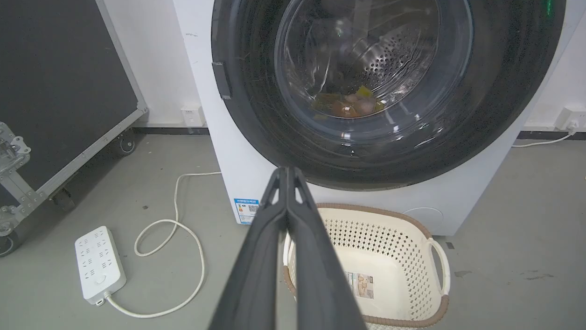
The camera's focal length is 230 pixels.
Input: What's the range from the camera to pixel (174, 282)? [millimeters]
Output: 594 millimeters.
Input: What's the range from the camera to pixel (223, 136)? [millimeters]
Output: 491 millimeters.
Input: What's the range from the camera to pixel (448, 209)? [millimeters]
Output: 557 millimeters.
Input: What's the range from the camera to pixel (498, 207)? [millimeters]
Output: 721 millimeters.
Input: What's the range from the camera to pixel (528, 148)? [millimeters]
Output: 936 millimeters.
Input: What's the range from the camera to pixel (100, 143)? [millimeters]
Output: 869 millimeters.
